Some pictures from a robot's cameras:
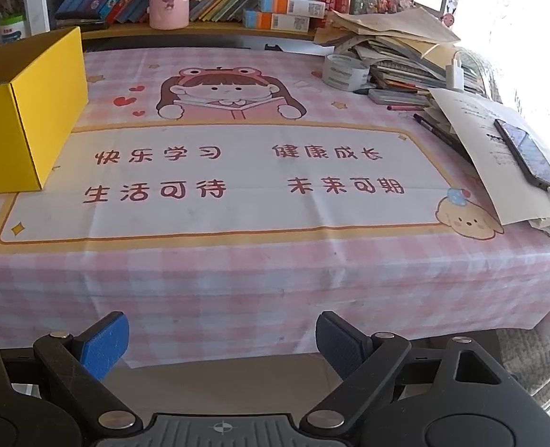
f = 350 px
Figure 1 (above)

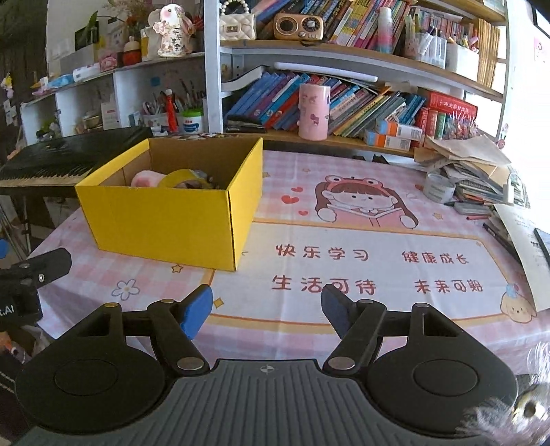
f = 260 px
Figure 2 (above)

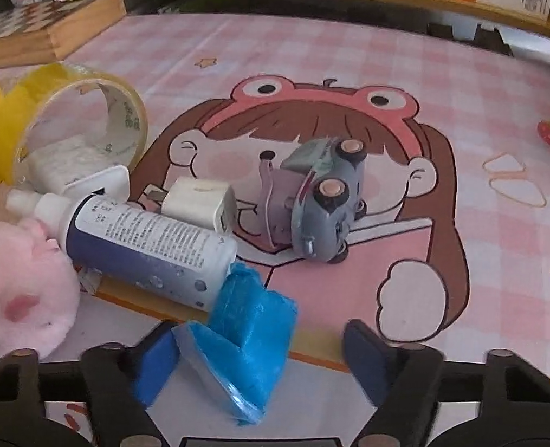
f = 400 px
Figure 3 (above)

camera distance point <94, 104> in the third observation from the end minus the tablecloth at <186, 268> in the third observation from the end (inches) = 6.8
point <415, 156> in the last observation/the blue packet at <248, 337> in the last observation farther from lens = point <415, 156> in the last observation
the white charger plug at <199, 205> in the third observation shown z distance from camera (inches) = 7.1
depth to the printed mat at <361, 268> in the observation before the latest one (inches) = 13.0
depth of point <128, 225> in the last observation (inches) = 6.1
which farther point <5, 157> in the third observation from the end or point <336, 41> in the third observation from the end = point <336, 41> in the third observation from the end
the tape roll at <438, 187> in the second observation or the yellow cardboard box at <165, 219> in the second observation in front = yellow cardboard box
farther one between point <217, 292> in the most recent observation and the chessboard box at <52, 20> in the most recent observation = chessboard box at <52, 20> in the most recent observation
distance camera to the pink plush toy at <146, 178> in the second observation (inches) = 15.1
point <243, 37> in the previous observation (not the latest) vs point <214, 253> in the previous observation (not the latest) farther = point <243, 37> in the previous observation (not the latest)
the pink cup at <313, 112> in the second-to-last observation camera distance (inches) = 25.1
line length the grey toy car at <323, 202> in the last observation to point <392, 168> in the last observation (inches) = 3.5
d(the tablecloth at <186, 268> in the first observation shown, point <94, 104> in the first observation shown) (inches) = 12.6
